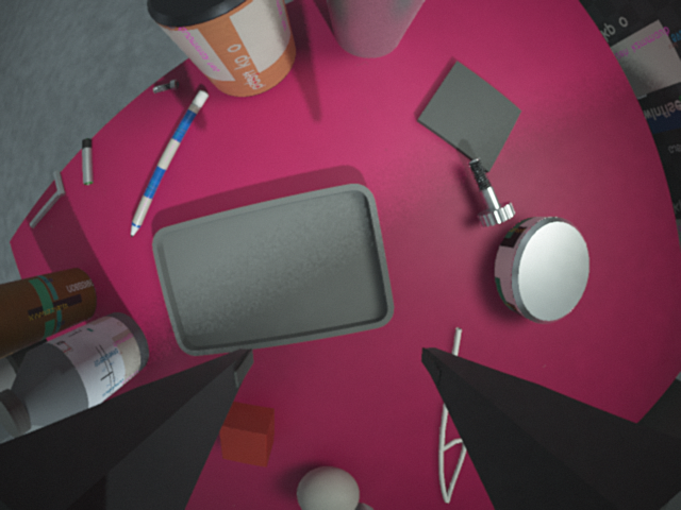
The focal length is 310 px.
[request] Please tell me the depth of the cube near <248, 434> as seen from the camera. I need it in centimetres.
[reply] about 20.2 centimetres
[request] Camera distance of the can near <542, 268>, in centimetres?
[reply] about 19.4 centimetres
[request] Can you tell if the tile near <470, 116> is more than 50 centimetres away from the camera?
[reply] no
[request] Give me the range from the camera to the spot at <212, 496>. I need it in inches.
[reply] about 10.0 inches
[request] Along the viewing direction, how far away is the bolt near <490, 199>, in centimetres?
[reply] about 20.4 centimetres
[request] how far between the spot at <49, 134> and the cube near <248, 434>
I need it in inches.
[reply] about 57.1 inches
